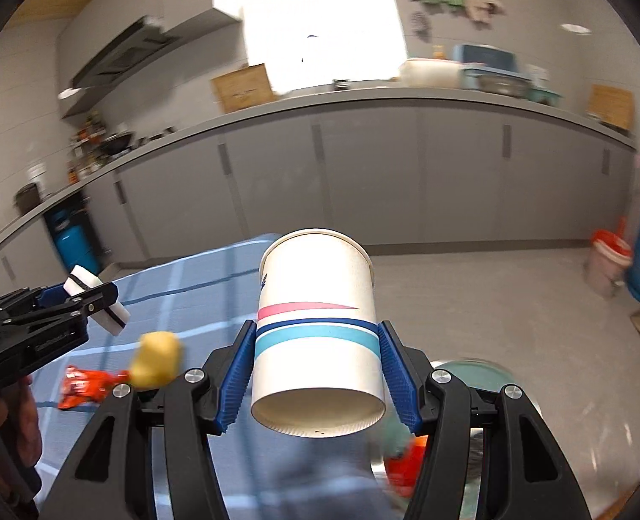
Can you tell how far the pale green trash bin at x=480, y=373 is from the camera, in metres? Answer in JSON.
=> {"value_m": 0.282}
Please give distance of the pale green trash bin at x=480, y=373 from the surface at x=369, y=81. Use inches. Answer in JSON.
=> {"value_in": 60.6}
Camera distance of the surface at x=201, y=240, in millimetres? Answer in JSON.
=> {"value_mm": 1345}
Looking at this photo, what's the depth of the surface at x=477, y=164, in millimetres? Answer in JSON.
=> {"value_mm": 915}
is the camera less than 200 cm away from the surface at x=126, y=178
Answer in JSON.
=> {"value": true}
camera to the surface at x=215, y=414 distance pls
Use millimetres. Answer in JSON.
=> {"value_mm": 60}
